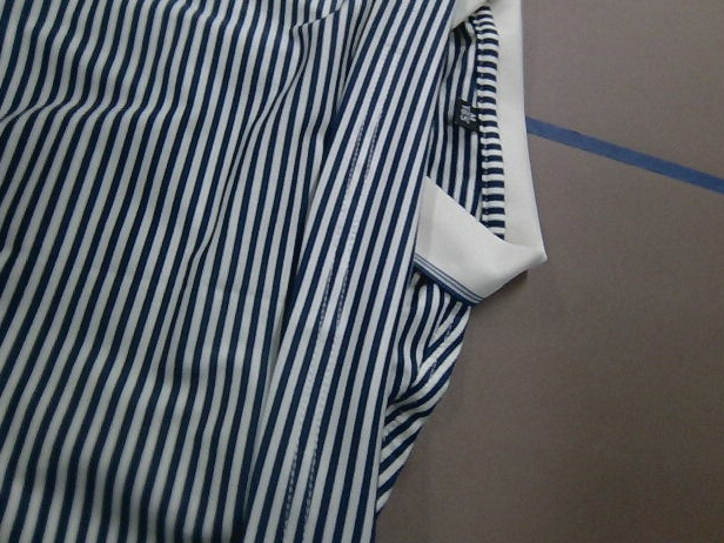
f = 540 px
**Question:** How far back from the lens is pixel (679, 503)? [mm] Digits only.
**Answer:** 244

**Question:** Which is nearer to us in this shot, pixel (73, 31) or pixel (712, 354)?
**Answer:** pixel (73, 31)

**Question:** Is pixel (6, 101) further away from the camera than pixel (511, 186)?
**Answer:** no

